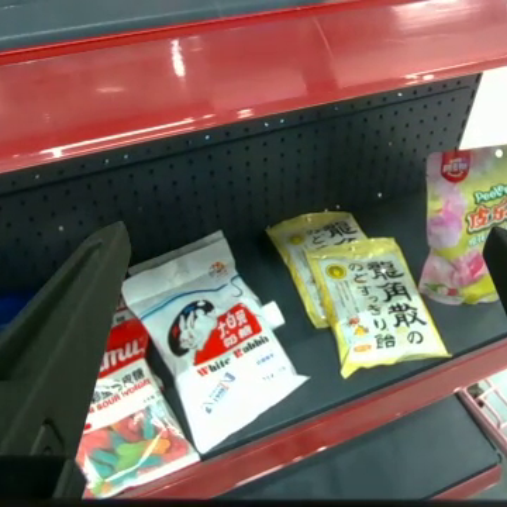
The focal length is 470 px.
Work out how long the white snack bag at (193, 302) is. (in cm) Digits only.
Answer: 21.2
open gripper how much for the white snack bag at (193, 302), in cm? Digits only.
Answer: 11.9
